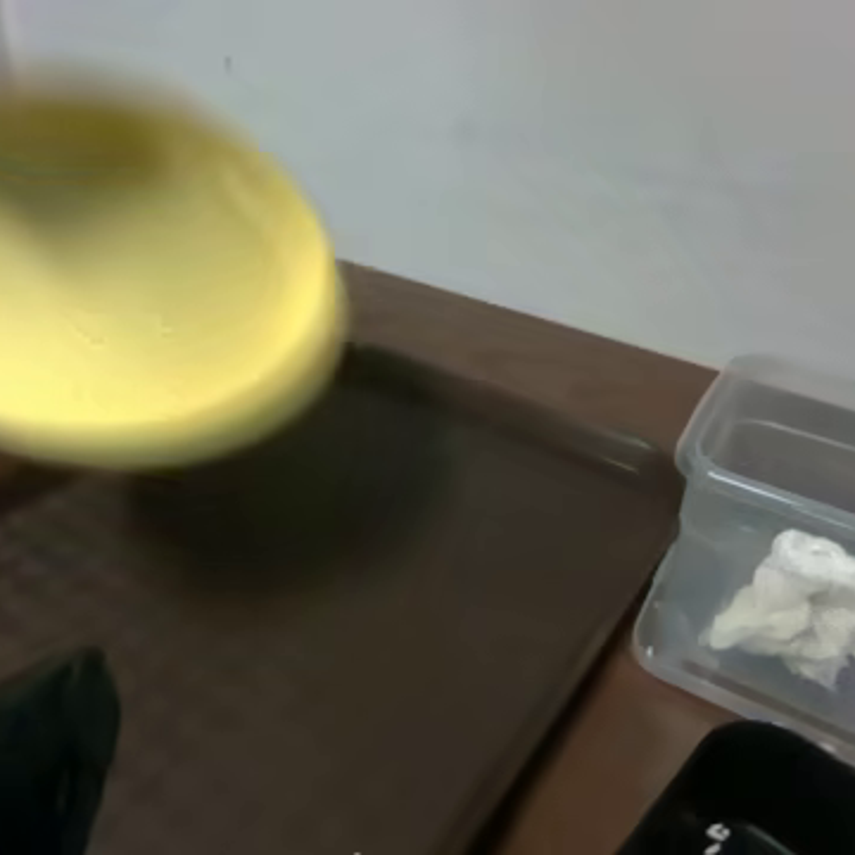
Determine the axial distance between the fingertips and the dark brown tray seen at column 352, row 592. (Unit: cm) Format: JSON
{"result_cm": 21.6}
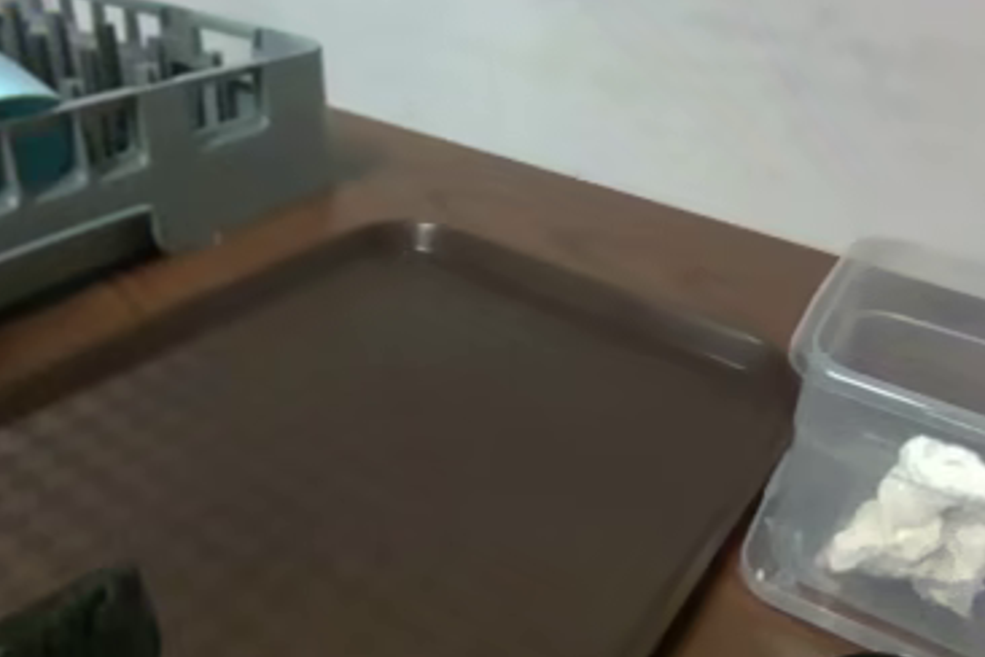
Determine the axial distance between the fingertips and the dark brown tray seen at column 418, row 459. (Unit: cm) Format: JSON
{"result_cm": 24.7}
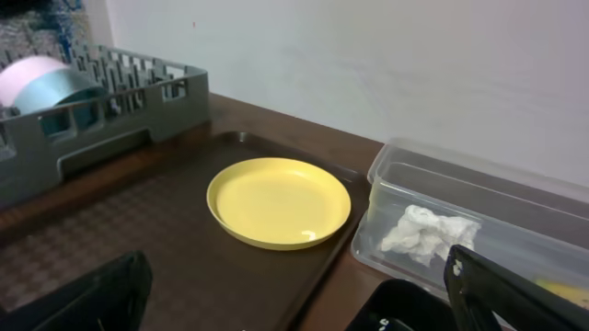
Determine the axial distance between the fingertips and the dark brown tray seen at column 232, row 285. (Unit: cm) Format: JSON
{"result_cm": 13.9}
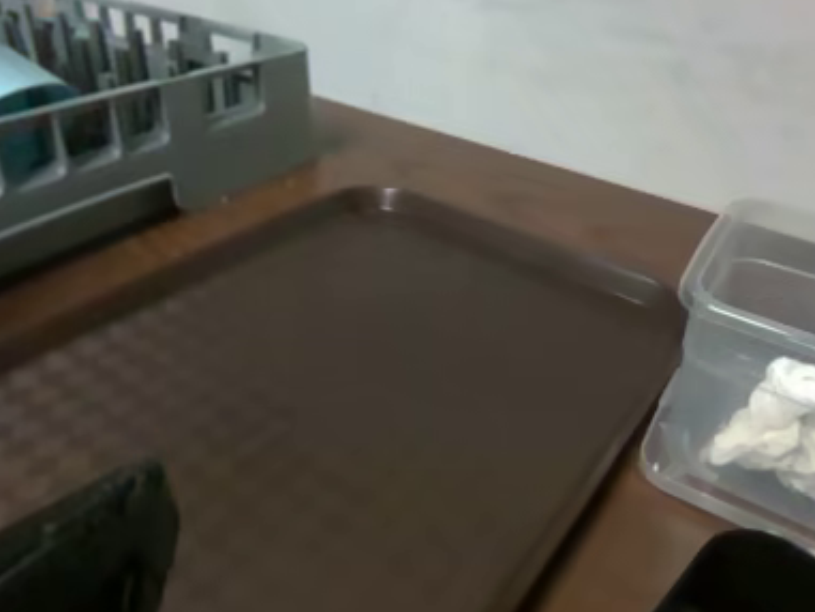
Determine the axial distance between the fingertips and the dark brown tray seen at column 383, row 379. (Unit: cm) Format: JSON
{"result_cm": 24.3}
